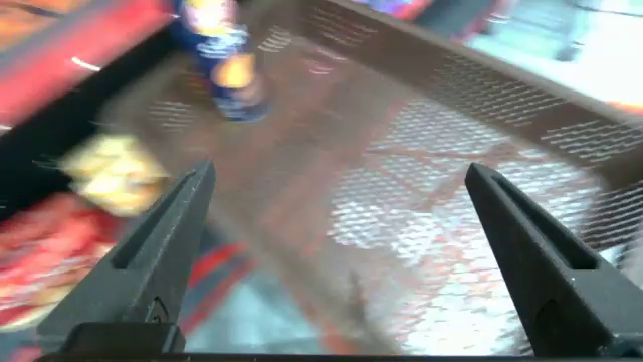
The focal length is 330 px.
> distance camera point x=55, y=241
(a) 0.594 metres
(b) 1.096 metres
a
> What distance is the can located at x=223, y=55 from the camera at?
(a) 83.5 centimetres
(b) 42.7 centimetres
b
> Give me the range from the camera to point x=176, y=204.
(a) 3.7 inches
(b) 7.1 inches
a
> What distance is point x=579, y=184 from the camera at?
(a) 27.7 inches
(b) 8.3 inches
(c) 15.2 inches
c
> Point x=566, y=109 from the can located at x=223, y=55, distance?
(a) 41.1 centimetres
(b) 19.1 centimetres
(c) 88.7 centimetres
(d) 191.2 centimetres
a
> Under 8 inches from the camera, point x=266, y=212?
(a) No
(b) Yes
a
